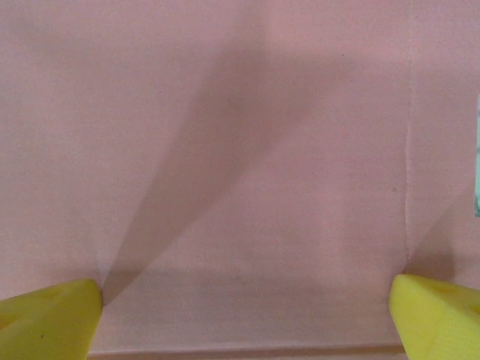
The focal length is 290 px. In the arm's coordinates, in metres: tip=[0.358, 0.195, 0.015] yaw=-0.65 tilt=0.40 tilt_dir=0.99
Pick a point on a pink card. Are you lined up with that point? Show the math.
Pink card: at (240, 150)
Spot straight below the gripper: (246, 288)
Error right in the picture ≈ -0.002 m
Error up in the picture ≈ 0.045 m
Picture right, in the arm's axes = (cos(yaw), sin(yaw)) = (cos(-0.65), sin(-0.65)) = (0.796, -0.605)
Picture up, in the arm's axes = (-sin(yaw), cos(yaw)) = (0.605, 0.796)
Move = error right × picture right + error up × picture up = -0.002 × (0.796, -0.605) + 0.045 × (0.605, 0.796) = (0.026, 0.037) m
Goal = tip + move = (0.358, 0.195) + (0.026, 0.037) = (0.384, 0.232) m
Distance to move = √(0.026² + 0.037²) = 0.045 m
Lined up (within 0.02 m)? 0.045 ≥ 0.02, so no
